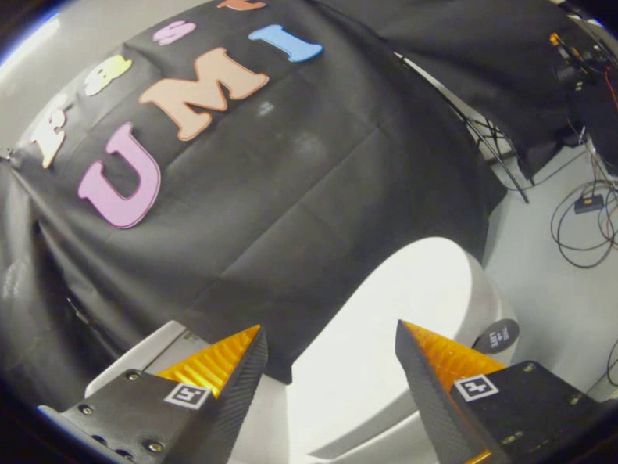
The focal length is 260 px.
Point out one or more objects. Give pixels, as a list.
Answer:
- toilet lid (387, 331)

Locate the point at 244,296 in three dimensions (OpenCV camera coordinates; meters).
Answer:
(-0.185, 0.209, 0.697)

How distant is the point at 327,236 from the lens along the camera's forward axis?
0.714 meters

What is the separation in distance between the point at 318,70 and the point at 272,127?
0.315m

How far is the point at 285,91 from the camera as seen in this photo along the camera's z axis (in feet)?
2.336

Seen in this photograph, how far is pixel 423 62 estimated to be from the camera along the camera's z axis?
70.4 cm

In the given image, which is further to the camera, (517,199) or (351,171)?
(517,199)

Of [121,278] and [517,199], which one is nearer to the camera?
[121,278]

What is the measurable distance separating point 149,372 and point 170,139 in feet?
2.306

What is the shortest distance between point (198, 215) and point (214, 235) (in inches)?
3.29

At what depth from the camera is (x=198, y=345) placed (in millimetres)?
422

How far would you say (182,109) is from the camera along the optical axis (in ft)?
2.133

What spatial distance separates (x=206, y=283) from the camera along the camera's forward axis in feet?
2.237

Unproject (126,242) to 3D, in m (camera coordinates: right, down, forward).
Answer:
(-0.569, 0.036, 0.651)

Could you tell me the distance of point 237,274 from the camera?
2.261 ft

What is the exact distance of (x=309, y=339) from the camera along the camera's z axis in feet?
2.387

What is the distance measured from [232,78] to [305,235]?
643 millimetres
